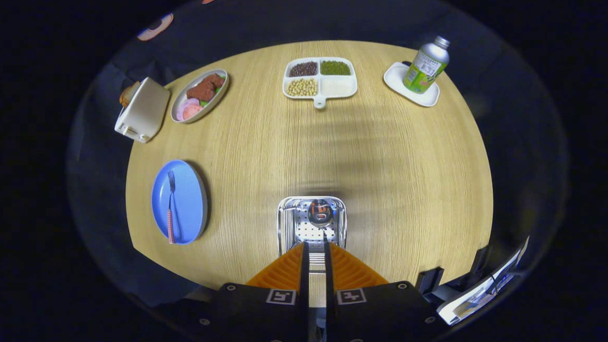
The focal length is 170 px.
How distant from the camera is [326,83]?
12.25 inches

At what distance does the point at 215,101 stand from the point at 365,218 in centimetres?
43.7

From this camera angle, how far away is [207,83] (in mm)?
350

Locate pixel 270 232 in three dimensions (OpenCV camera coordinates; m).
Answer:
(-0.061, 0.122, 0.278)

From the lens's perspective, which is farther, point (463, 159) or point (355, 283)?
point (463, 159)

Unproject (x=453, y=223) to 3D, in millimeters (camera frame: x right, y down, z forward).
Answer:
(282, 113, 217)

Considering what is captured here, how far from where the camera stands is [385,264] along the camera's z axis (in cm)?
23.0

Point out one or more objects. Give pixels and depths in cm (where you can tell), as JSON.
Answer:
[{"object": "wire cutlery holder", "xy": [291, 226]}, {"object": "blue plate", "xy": [187, 191], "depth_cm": 31.3}, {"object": "round wooden bench", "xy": [396, 179], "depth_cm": 25.9}, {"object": "fork", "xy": [169, 212]}, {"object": "spoon", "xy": [321, 215]}]

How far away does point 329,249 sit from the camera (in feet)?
0.41

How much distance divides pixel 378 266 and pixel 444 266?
156 mm

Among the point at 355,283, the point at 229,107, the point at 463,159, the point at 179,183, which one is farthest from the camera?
the point at 229,107

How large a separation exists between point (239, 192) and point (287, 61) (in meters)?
0.39

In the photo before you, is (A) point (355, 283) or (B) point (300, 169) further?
(B) point (300, 169)

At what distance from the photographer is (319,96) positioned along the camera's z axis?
30.3 cm

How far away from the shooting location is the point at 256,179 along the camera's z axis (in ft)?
0.99

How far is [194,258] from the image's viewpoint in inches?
11.43

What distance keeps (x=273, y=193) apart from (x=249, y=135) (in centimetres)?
14.4

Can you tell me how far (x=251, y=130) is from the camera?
0.33 meters
